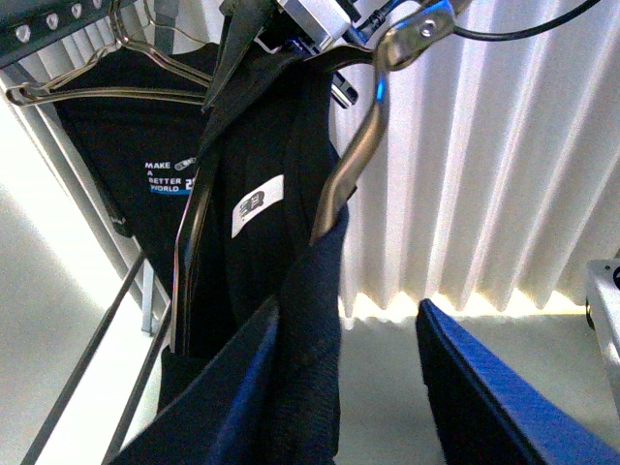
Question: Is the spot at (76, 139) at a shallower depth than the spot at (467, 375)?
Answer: No.

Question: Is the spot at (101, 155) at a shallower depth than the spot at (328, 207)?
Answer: No.

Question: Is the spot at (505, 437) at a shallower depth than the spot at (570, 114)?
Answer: Yes.

